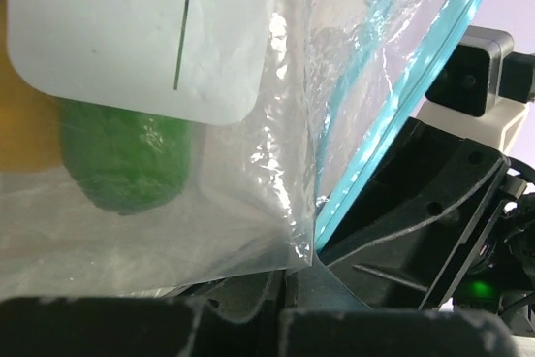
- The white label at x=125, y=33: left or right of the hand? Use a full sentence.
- With the gripper as reference, the white label at x=125, y=33 sits to the left.
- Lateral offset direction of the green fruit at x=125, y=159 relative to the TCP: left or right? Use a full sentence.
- The green fruit at x=125, y=159 is positioned to the gripper's left.
